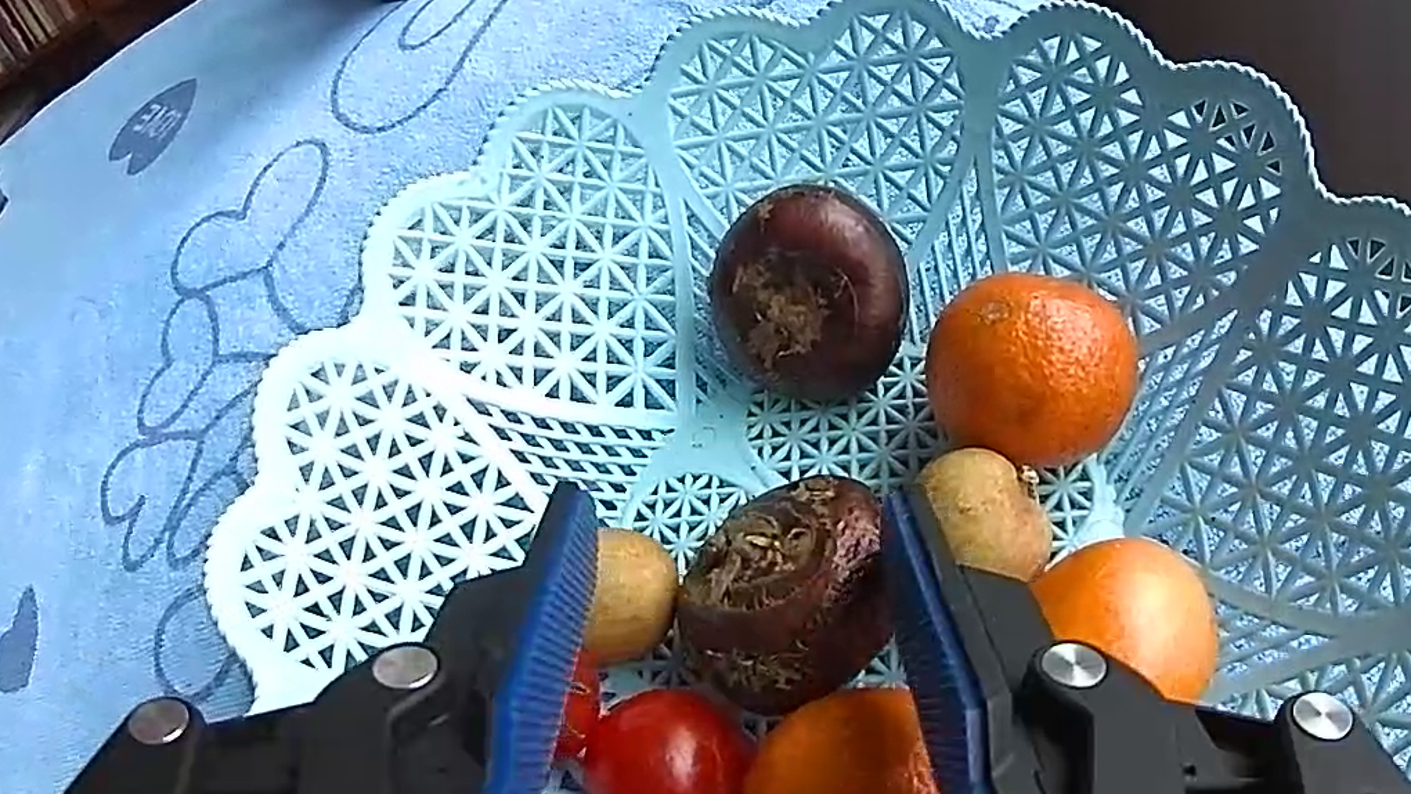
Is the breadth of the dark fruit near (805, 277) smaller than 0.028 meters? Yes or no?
no

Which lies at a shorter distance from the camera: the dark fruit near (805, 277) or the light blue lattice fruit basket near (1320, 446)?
the light blue lattice fruit basket

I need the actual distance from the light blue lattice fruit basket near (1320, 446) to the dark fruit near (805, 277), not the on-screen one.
approximately 4.0 inches

